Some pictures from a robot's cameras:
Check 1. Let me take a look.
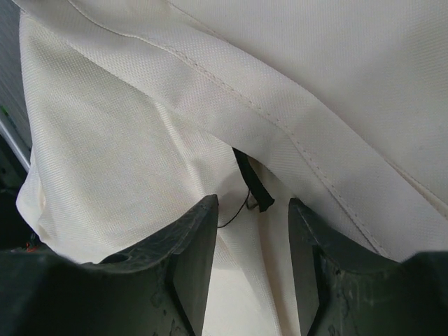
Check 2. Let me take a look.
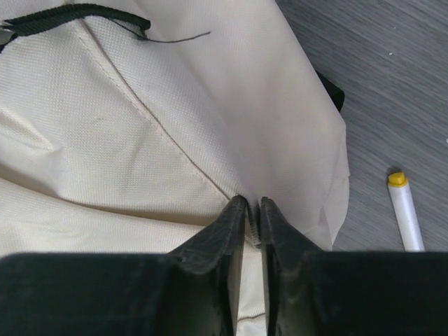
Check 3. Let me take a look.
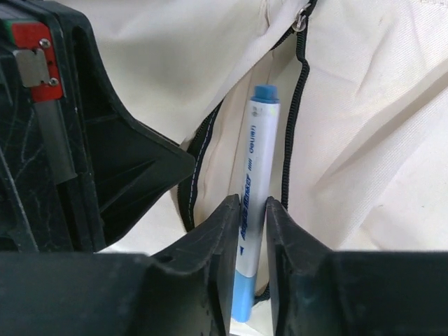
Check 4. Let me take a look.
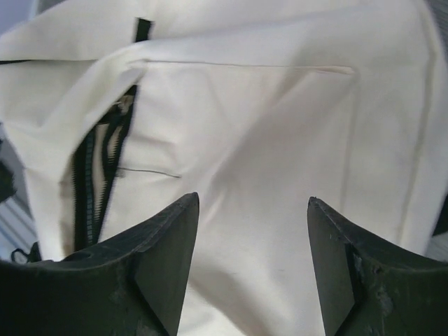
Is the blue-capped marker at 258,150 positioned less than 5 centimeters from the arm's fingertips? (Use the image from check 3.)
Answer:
yes
